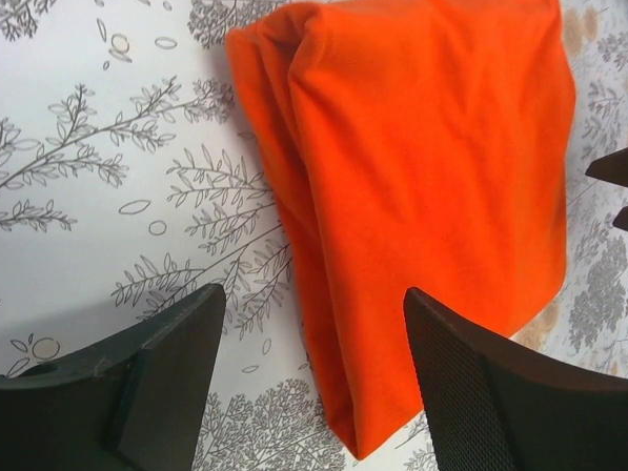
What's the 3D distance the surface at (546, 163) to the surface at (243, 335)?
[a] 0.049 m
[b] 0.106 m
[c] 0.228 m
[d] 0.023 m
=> c
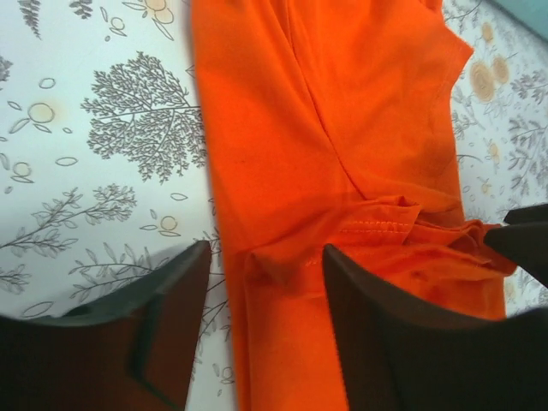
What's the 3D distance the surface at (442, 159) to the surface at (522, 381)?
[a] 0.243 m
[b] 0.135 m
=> a
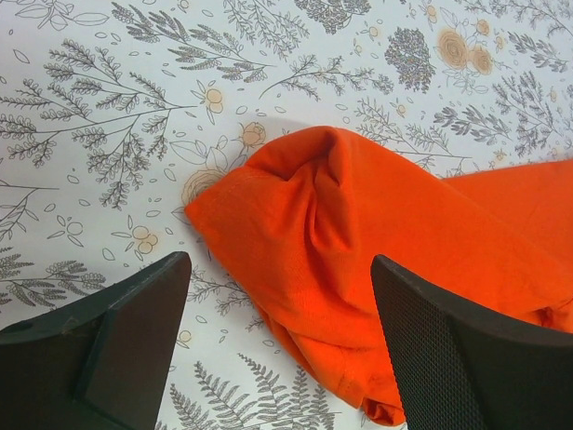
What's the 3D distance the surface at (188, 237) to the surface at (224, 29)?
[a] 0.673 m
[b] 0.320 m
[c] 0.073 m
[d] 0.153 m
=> d
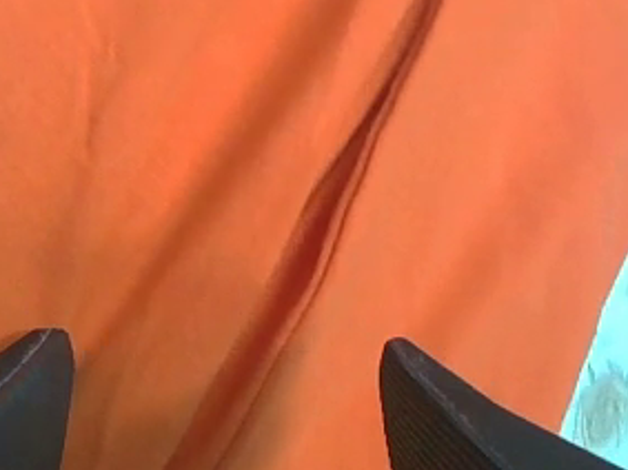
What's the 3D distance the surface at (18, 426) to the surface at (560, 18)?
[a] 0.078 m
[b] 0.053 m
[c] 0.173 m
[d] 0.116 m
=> c
